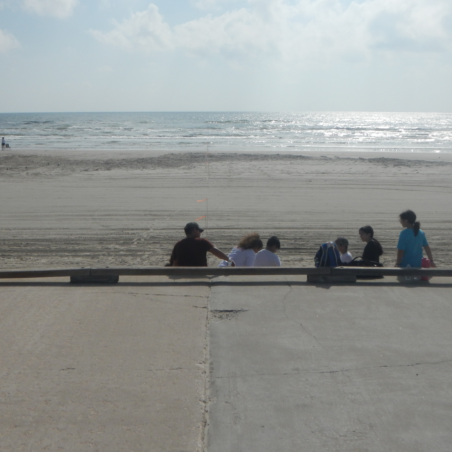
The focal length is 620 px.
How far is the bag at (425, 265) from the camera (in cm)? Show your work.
Edges: (426, 257), (426, 280)
True size ≈ 31.8 cm
Size in the image = 280 − 257 = 23 px
Depth = focal length × true size ÷ size in the image = 620 × 31.8 ÷ 23 = 857.2 cm
